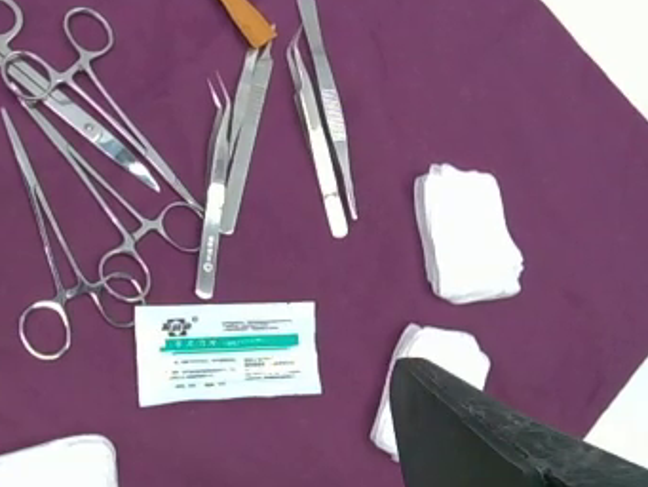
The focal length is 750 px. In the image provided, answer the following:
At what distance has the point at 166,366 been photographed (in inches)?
14.00

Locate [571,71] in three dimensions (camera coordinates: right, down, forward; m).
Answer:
(0.151, -0.106, 0.493)

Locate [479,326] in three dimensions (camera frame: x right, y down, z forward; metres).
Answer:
(0.085, 0.046, 0.426)

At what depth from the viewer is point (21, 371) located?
33.2cm

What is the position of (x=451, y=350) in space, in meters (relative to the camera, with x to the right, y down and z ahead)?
(0.066, 0.057, 0.401)

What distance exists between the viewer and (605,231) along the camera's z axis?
1.550 feet

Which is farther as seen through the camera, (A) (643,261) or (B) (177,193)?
(A) (643,261)

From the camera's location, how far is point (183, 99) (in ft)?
1.293

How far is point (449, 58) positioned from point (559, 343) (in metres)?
0.178

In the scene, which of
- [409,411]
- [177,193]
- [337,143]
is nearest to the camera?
[409,411]

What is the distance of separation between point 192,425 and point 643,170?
32.3cm

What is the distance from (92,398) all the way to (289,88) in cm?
19.9

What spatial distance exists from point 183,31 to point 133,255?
128mm

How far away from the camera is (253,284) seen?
1.262 ft

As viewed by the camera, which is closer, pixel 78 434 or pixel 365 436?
pixel 78 434

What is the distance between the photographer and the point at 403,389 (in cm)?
14.7

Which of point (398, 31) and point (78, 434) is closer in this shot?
point (78, 434)

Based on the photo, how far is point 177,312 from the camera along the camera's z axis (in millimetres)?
365

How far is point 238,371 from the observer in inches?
14.47

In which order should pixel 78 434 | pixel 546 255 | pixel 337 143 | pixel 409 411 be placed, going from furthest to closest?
pixel 546 255 > pixel 337 143 > pixel 78 434 > pixel 409 411

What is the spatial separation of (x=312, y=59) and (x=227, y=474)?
0.756 ft

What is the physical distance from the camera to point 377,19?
450mm

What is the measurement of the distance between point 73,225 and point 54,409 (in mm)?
91
